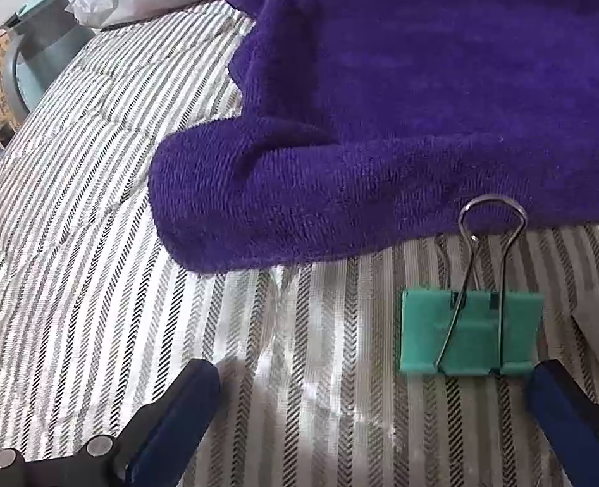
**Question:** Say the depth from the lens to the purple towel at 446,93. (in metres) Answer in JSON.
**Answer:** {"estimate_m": 0.171}

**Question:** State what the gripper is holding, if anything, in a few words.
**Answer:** Nothing; its fingers are open.

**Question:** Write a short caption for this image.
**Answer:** Binder clip and towel on striped fabric

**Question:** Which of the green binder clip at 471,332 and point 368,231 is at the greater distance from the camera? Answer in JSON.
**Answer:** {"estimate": "point 368,231"}

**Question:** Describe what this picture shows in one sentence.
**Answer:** A green binder clip and a folded purple towel lie on a quilted, striped fabric surface, with the dark fingers of a gripper visible at the bottom edge.

